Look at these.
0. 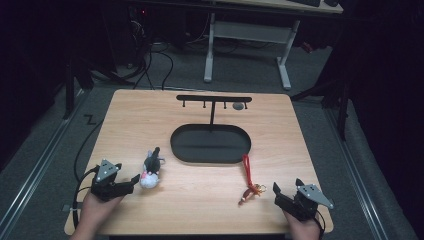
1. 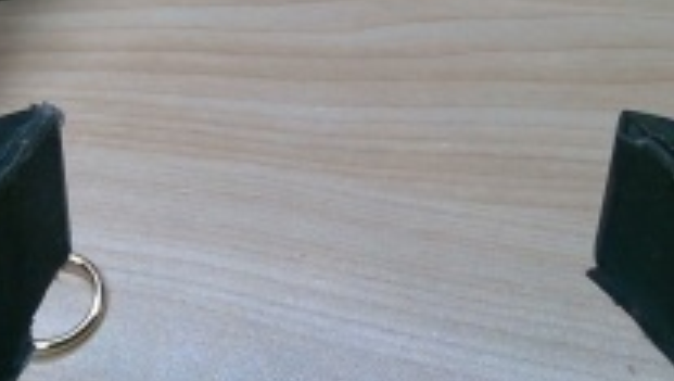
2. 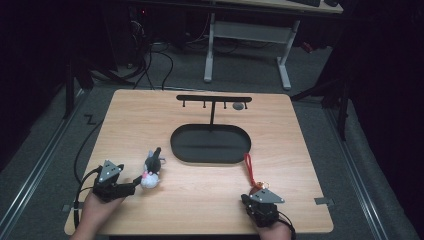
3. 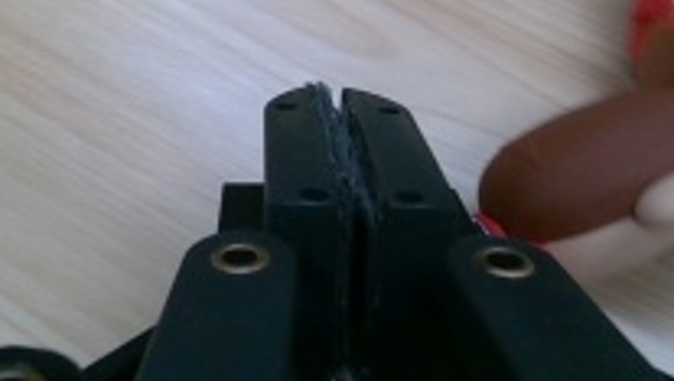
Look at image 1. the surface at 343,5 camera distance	21.9 centimeters.
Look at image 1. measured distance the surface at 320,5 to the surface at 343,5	0.7 centimeters.
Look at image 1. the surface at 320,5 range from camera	21.8 centimeters.
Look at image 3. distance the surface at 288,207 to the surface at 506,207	2.9 centimeters.
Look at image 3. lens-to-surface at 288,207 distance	7.6 centimeters.
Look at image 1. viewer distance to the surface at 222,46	20.2 centimeters.
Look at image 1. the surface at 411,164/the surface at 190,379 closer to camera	The surface at 190,379.
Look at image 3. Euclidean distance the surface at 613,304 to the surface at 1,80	10.9 centimeters.
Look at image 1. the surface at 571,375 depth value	14.3 centimeters.
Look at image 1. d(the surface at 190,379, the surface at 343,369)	2.9 centimeters.
